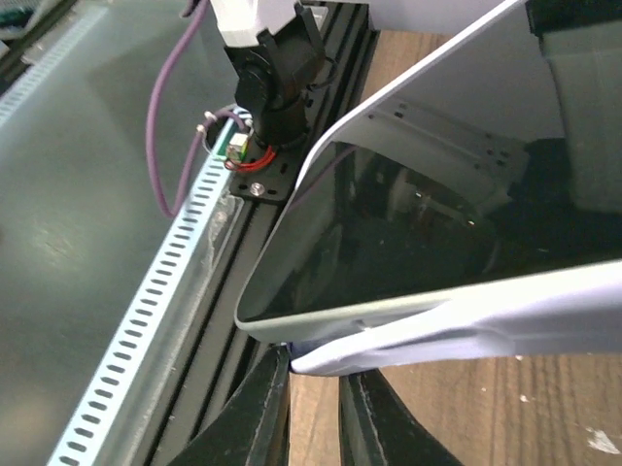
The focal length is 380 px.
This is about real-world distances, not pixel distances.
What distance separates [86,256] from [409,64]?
1.573 ft

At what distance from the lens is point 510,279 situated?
0.058 metres

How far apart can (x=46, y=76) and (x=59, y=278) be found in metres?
0.386

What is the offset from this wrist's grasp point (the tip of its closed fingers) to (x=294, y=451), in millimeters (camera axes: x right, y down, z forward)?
(-13, 141, 207)

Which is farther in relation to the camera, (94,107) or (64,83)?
(64,83)

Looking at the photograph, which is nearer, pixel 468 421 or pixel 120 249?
pixel 468 421

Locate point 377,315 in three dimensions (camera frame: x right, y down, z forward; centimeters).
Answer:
(1.3, 1.6, 7.2)

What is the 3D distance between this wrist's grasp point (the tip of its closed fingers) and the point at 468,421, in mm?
267

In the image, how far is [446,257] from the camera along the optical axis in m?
0.069

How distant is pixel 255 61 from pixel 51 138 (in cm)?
35.8

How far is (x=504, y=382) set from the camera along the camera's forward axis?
0.311 metres

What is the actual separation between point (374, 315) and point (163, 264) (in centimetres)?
36.8

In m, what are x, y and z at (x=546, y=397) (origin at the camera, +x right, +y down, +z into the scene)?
(0.192, 0.133, 0.303)

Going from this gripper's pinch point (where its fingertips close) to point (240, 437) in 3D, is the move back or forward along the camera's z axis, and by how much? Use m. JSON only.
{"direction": "back", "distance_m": 0.040}

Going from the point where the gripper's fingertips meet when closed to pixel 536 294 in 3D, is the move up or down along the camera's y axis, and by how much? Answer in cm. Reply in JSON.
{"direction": "up", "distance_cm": 2.6}

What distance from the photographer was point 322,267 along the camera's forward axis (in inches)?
3.73

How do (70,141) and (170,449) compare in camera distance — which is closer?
(170,449)

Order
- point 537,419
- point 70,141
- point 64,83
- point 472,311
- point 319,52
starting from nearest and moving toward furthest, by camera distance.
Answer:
point 472,311, point 537,419, point 319,52, point 70,141, point 64,83

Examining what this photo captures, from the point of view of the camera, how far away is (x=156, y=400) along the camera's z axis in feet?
1.086

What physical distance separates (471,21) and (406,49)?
13.6 cm

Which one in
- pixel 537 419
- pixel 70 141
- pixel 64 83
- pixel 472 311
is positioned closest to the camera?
pixel 472 311

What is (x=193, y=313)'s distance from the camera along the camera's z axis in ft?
1.210

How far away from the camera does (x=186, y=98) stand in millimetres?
534

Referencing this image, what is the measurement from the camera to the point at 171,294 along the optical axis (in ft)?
1.253

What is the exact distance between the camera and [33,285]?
1.325 ft

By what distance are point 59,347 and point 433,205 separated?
1.341ft

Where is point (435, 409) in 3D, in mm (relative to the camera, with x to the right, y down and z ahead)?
(103, 144, 307)
